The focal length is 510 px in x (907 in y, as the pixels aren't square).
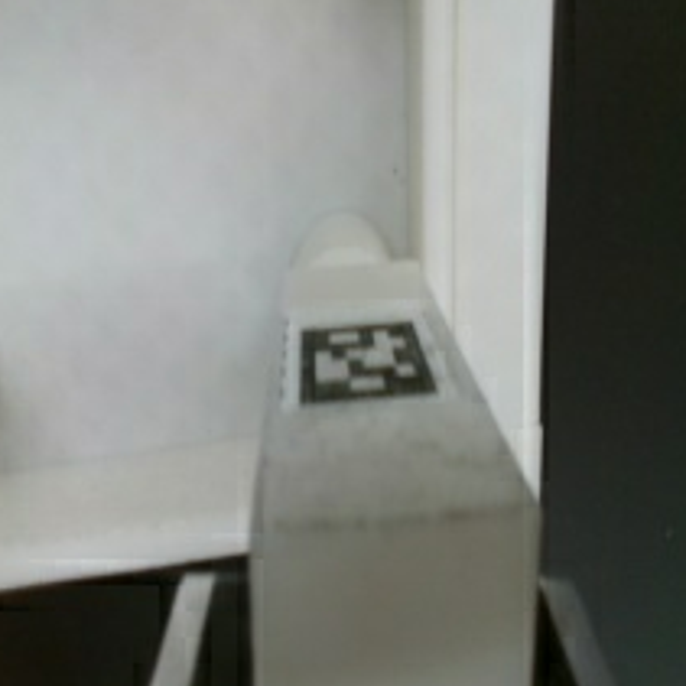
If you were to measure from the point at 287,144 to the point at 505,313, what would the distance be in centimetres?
6.1

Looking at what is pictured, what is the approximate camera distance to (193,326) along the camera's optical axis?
145mm

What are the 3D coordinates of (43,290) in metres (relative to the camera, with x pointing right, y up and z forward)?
(-0.082, 0.008, 0.142)

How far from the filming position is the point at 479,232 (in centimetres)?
11.6

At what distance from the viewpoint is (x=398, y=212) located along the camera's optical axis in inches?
5.54

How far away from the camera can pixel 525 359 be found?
122 millimetres

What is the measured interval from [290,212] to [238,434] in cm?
4.0

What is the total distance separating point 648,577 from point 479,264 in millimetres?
99

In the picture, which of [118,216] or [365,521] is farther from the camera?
[118,216]

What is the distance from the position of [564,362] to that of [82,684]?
16.2 cm

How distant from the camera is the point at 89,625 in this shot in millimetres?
163

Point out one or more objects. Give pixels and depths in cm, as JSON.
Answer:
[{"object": "leg", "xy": [385, 476], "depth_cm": 6.6}]

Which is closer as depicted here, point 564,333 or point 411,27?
point 411,27

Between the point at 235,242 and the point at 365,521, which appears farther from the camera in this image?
the point at 235,242

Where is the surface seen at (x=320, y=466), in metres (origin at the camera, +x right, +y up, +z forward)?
(-0.003, -0.009, 0.065)

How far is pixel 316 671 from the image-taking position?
2.51 inches

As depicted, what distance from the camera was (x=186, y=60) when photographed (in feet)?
0.43

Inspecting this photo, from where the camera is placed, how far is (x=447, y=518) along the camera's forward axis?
63 mm
